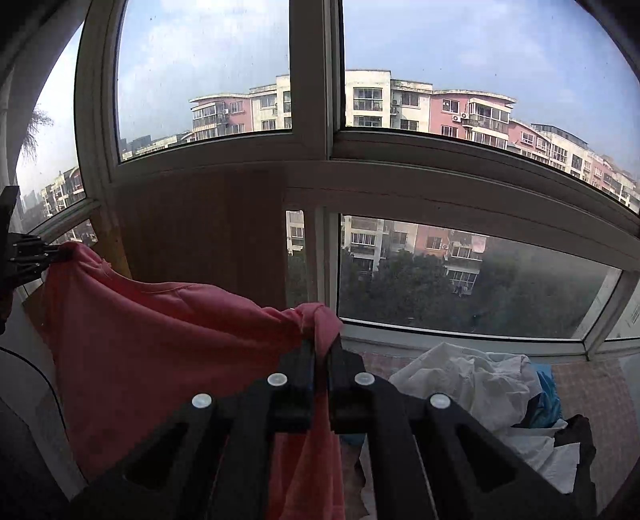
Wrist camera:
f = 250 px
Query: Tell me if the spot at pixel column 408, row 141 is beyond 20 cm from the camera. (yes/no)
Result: Yes.
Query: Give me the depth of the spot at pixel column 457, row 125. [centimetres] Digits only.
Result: 30
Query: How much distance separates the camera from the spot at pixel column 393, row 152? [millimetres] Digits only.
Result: 335
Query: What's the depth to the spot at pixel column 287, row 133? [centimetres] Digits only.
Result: 34
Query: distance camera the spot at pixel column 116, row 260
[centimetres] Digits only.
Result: 59
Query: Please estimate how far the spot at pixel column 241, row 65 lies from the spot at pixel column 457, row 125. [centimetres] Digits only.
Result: 39
